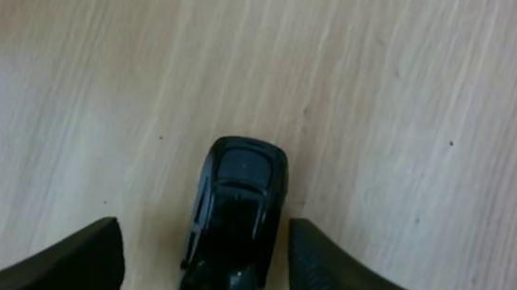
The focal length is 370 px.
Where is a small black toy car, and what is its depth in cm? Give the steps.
Pixel: (233, 237)
Edge pixels: (190, 232), (272, 251)
Span in pixels = sqrt((272 - 190)^2 + (251 - 232)^2) = 84 px
True span: about 2.7 cm
Depth = focal length * true span / span in pixels = 370 * 2.7 / 84 = 11.9 cm
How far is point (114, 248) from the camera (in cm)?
11.3
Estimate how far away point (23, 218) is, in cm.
13.7
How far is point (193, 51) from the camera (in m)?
0.14
